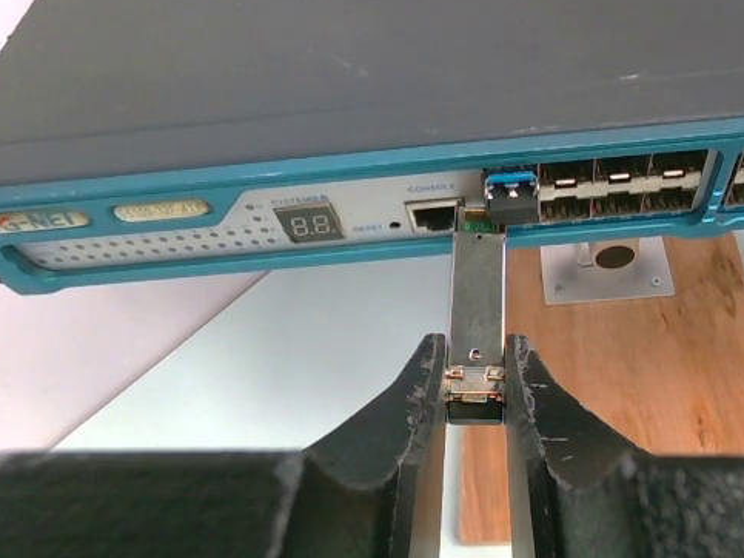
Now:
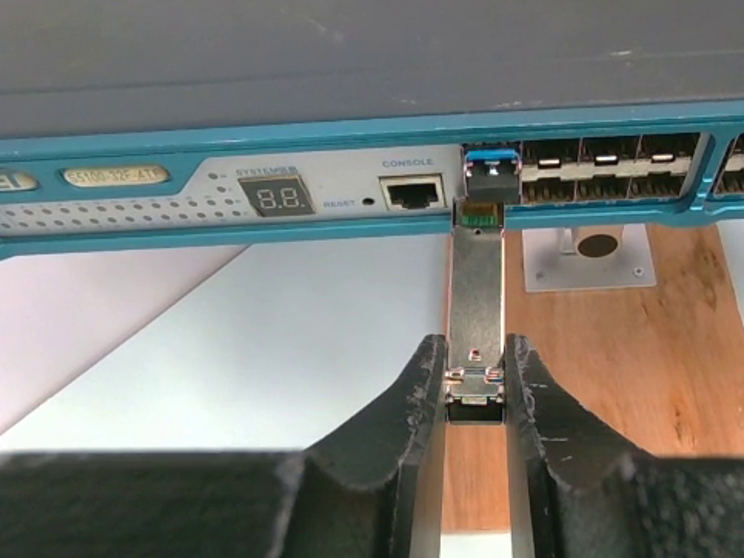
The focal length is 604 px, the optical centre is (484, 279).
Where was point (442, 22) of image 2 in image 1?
[459, 54]
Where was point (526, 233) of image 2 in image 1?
[544, 249]
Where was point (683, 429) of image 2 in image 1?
[706, 436]
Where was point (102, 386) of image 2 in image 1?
[137, 409]
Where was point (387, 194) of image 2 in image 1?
[412, 218]
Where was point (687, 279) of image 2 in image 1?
[705, 287]
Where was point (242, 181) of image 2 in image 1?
[277, 210]
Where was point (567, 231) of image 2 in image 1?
[584, 245]
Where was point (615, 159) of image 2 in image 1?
[628, 177]
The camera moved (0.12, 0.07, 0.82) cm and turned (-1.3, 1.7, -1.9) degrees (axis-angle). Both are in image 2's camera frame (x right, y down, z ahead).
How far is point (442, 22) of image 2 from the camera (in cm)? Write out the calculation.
Match in image 1: (459, 54)
Lens distortion: small
With the camera's turn undone = (459, 54) rotated by (1.3, -1.7, 1.9) degrees = (449, 37)
Parallax in y = 37 - 22 = 15 px
Pixels from centre = 37 - 279 = -242 px
Depth = (focal length * move down - pixels from centre * move ahead) / parallax = (604 * 0.07 - (-242) * 0.82) / 15 = (42.28 - (-198.44)) / 15 = 240.72 / 15 = 16.0 cm
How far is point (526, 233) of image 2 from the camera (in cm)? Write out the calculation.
Match in image 1: (544, 249)
Lens distortion: small
With the camera's turn undone = (544, 249) rotated by (1.3, -1.7, 1.9) degrees = (527, 237)
Parallax in y = 237 - 233 = 4 px, too small to triangulate
Estimated depth ≈ 48.4 cm
